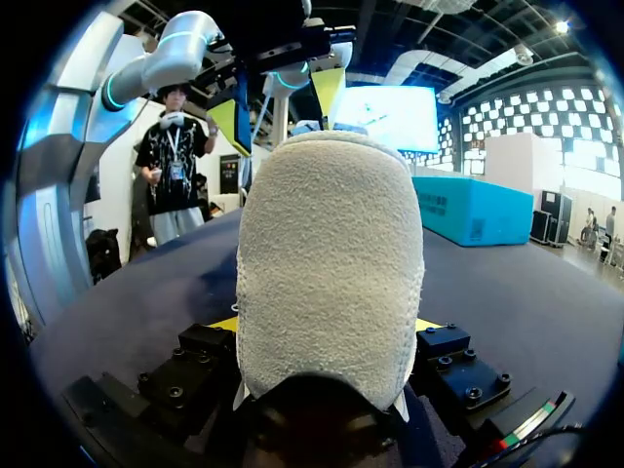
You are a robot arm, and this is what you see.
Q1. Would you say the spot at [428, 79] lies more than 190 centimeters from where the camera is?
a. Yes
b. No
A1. a.

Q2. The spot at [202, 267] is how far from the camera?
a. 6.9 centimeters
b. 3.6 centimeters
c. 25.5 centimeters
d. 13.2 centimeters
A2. c.

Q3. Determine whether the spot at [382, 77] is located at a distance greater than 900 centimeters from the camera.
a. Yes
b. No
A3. b.

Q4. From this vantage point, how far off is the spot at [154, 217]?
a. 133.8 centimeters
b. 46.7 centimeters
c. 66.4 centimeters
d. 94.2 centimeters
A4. d.

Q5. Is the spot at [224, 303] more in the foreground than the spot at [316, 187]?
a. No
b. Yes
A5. a.

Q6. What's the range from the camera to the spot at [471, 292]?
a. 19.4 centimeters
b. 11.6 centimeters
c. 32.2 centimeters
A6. a.

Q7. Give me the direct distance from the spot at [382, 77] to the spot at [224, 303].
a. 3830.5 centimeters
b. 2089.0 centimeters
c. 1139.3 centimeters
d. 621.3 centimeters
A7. d.

